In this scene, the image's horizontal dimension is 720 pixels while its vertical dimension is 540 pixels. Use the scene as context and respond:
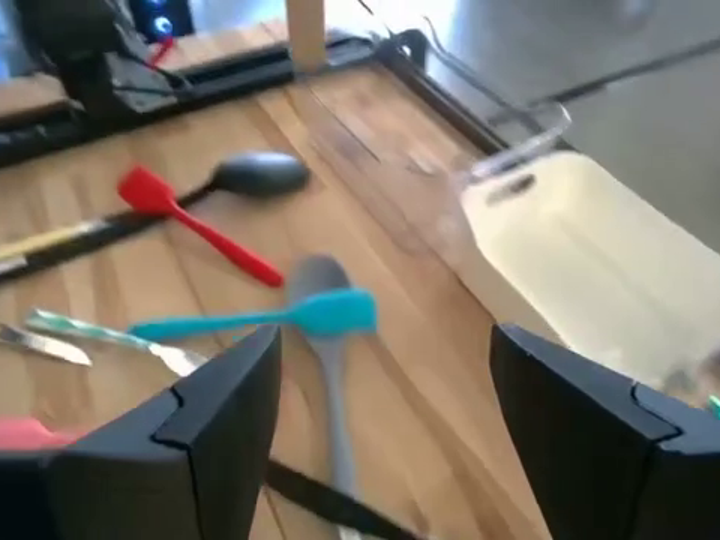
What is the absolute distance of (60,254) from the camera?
17.45 inches

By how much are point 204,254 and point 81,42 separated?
24.9 cm

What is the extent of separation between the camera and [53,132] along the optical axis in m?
0.533

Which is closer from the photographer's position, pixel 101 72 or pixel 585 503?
pixel 585 503

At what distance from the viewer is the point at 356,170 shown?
0.531m

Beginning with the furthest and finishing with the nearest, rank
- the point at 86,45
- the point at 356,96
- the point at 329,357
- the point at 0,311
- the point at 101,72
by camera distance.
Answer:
1. the point at 356,96
2. the point at 101,72
3. the point at 86,45
4. the point at 0,311
5. the point at 329,357

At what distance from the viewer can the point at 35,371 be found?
0.377m

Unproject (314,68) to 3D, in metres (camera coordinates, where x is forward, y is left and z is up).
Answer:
(0.632, 0.060, 0.262)

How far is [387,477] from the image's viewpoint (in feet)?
1.105

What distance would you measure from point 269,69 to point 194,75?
0.095 metres

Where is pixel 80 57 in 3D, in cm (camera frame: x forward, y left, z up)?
(49.0, 28.7, 21.8)

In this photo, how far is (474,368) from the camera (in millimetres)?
391

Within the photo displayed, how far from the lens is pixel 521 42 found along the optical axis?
2426 mm

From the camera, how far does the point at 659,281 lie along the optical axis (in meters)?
0.408

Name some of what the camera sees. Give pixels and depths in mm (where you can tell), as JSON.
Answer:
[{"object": "grey spoon", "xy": [324, 353], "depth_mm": 377}, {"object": "red spatula", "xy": [191, 224], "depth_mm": 462}, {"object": "tray", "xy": [608, 278], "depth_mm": 440}, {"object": "teal spatula", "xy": [266, 318]}, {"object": "ladle", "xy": [255, 174], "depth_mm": 485}]

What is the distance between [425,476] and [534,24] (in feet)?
9.068

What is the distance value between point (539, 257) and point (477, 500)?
0.742ft

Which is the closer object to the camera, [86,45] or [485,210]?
[485,210]
